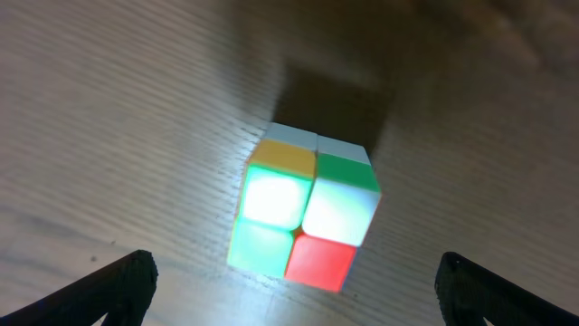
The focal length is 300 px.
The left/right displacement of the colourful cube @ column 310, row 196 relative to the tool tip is 0.8cm to the right.
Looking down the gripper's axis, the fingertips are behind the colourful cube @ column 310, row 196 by 1.9cm.
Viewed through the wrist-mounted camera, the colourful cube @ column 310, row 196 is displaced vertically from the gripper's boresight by 1.5cm up.
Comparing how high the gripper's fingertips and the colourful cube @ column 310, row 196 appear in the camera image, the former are lower.
